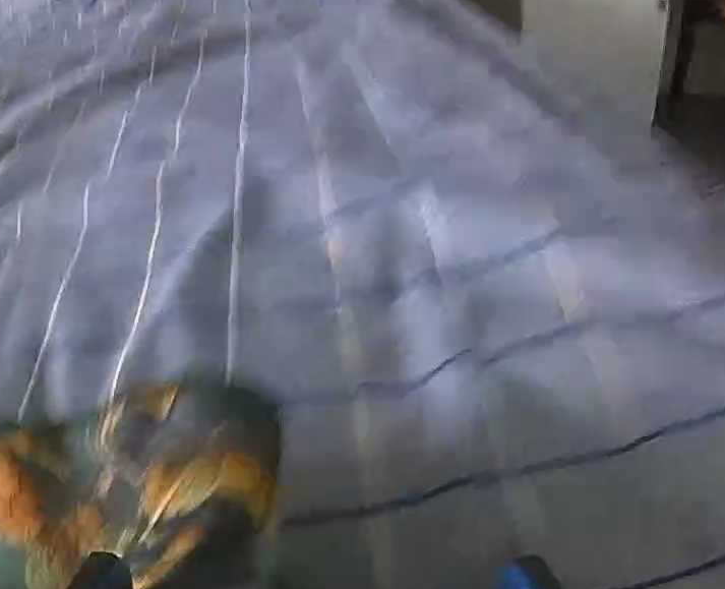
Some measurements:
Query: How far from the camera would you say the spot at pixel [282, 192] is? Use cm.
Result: That's 36.7 centimeters.
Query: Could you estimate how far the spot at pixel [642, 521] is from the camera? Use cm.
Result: Approximately 17.8 centimeters.
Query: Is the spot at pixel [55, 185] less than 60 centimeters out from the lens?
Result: yes
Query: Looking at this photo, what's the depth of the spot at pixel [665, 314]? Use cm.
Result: The depth is 24.4 centimeters.
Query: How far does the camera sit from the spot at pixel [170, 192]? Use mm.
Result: Looks like 375 millimeters.
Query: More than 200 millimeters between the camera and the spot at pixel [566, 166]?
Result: yes
